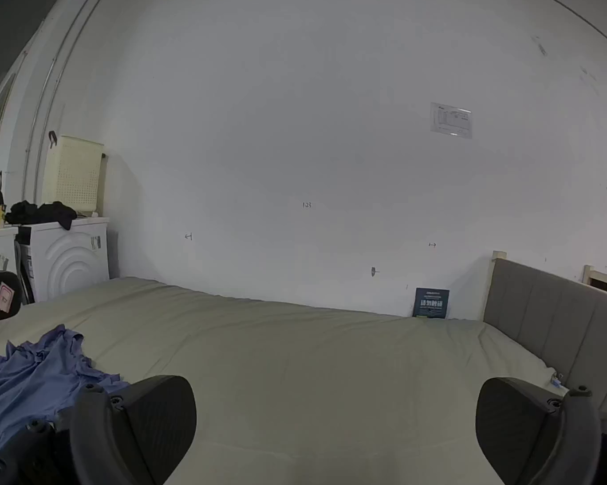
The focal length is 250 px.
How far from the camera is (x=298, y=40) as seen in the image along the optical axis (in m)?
1.12

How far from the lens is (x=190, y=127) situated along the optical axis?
1273 millimetres

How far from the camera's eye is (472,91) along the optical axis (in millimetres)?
968

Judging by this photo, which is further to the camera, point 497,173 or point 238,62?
point 238,62

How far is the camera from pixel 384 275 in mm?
1146

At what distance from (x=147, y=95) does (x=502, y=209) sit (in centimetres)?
224.2

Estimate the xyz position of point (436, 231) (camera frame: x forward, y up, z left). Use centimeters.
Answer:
(108.2, 5.9, -62.7)

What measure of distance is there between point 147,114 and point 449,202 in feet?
6.12

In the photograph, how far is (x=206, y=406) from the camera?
1.458 ft

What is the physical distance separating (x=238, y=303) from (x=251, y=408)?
0.67m

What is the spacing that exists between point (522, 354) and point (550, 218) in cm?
91.0

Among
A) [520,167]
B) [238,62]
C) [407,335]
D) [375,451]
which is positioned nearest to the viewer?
[375,451]

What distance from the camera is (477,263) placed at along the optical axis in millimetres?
1047

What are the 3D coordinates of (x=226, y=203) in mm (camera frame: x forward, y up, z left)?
(1261, 203, 398)

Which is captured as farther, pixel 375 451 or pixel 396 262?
pixel 396 262

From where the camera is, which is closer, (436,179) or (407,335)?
(407,335)

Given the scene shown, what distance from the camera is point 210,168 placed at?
1264 mm

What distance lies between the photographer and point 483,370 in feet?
1.79

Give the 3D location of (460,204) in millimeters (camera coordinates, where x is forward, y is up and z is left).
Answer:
(1046, 196, -749)

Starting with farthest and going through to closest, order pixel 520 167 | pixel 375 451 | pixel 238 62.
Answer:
1. pixel 238 62
2. pixel 520 167
3. pixel 375 451

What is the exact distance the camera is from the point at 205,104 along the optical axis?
1247mm

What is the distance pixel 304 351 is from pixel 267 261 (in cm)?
59.8

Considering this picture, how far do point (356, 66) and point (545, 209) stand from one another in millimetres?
1273
